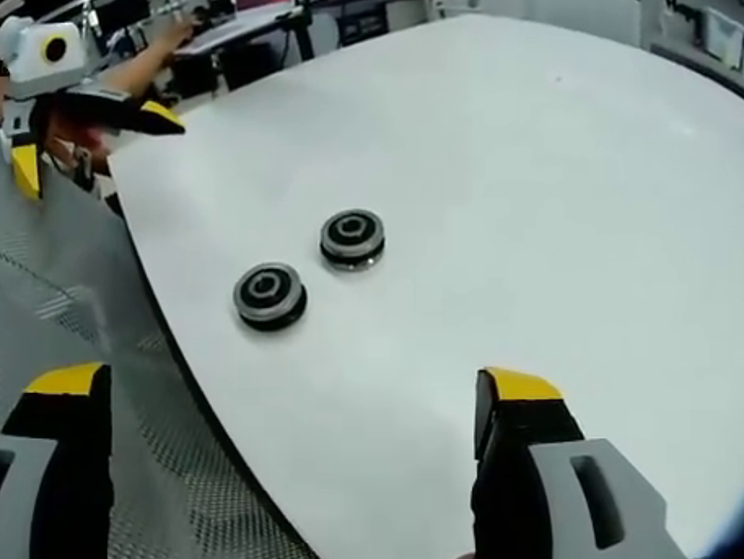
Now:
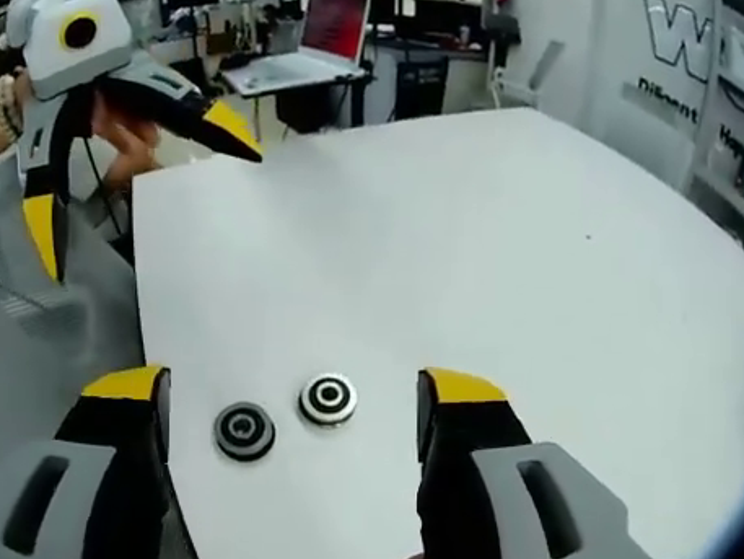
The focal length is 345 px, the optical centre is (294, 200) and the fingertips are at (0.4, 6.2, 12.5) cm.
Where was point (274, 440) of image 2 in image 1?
[304, 295]
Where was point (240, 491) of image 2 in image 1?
[273, 368]
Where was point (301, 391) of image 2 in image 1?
[321, 235]
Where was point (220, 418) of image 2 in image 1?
[239, 286]
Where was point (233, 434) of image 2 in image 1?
[256, 296]
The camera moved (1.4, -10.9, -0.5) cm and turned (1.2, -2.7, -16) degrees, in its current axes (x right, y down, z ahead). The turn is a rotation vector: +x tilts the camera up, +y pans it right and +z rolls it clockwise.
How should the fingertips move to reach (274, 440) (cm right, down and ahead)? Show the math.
In image 1: (304, 295)
Lens distortion: too large to triangulate
Depth: about 20.6 cm
Right of the camera: about -1.5 cm
Down from the camera: about 17.4 cm
From the fingertips = (right, down, depth) - fingertips = (-1.5, 17.4, 20.6) - (0.4, 6.2, 12.5) = (-1.9, 11.2, 8.1) cm
Between the fingers? no
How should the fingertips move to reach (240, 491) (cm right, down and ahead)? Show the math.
In image 1: (273, 368)
Lens distortion: too large to triangulate
Depth: about 17.4 cm
Right of the camera: about -3.8 cm
Down from the camera: about 20.2 cm
From the fingertips = (right, down, depth) - fingertips = (-3.8, 20.2, 17.4) - (0.4, 6.2, 12.5) = (-4.2, 14.0, 4.9) cm
Between the fingers? no
